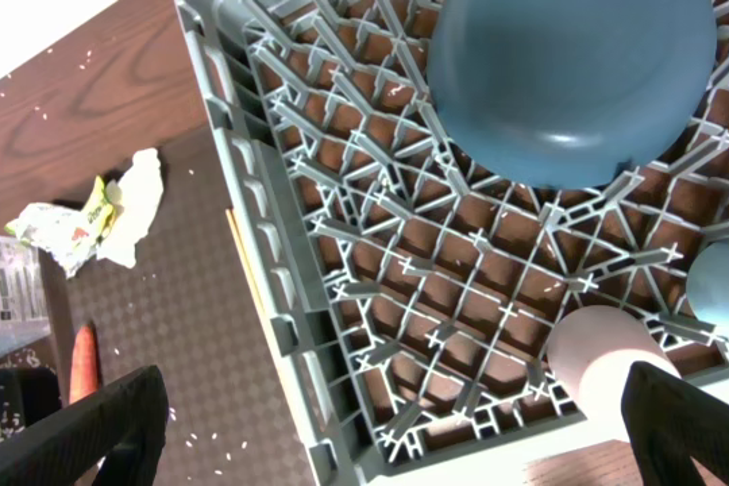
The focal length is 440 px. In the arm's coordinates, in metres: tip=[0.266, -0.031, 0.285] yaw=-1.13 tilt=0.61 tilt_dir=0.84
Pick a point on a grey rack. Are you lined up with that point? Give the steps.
Grey rack: at (297, 42)
Spot straight below the gripper: (490, 323)
Offset right in the image ≈ -0.180 m
Offset up in the image ≈ 0.272 m
Image right, in the arm's axes = (cos(yaw), sin(yaw)) = (cos(-1.13), sin(-1.13)) = (0.427, -0.904)
Image up, in the arm's axes = (-sin(yaw), cos(yaw)) = (0.904, 0.427)
Move = offset right * image right + offset up * image up = -0.180 * (0.427, -0.904) + 0.272 * (0.904, 0.427) = (0.169, 0.279) m
New position = tip + move = (0.266, -0.031) + (0.169, 0.279) = (0.435, 0.248) m
Distance to move = sqrt(0.169^2 + 0.279^2) = 0.326 m
Lined up (within 0.02 m)? 0.326 >= 0.02, so no
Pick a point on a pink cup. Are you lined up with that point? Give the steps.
Pink cup: at (600, 339)
Spot straight below the gripper: (490, 323)
Offset right in the image ≈ 0.073 m
Offset up in the image ≈ -0.004 m
Image right, in the arm's axes = (cos(yaw), sin(yaw)) = (cos(-1.13), sin(-1.13)) = (0.427, -0.904)
Image up, in the arm's axes = (-sin(yaw), cos(yaw)) = (0.904, 0.427)
Move = offset right * image right + offset up * image up = 0.073 * (0.427, -0.904) + (-0.004) * (0.904, 0.427) = (0.028, -0.068) m
New position = tip + move = (0.266, -0.031) + (0.028, -0.068) = (0.294, -0.099) m
Distance to move = sqrt(0.028^2 + (-0.068)^2) = 0.074 m
Lined up (within 0.02 m)? 0.074 >= 0.02, so no
